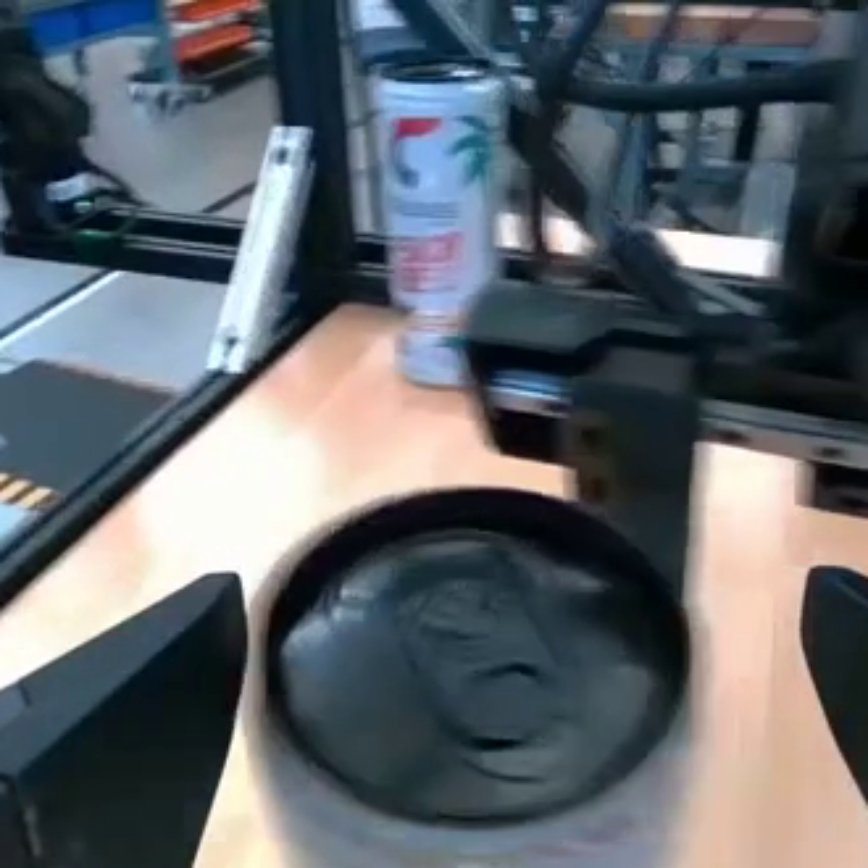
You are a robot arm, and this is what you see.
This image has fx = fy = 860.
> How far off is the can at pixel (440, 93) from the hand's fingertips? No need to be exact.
It's 32 centimeters.
